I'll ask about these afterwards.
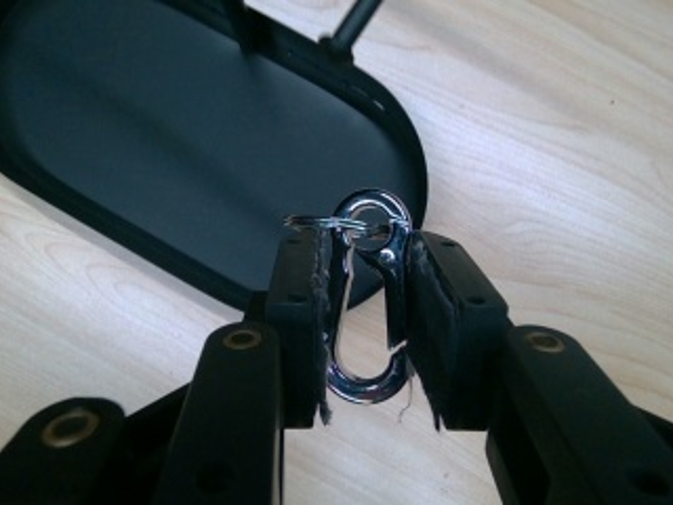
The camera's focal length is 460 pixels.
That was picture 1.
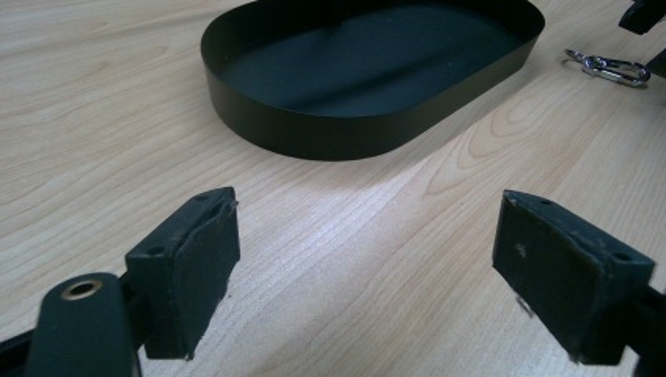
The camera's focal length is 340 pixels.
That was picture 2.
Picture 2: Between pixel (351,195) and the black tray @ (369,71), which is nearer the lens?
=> Pixel (351,195)
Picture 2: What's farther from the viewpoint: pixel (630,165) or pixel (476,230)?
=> Pixel (630,165)
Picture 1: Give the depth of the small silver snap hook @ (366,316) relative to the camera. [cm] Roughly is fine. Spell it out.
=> Twenty-eight centimetres
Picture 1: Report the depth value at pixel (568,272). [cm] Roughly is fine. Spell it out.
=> Twenty-nine centimetres
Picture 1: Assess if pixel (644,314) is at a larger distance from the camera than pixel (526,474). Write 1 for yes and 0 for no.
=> 1
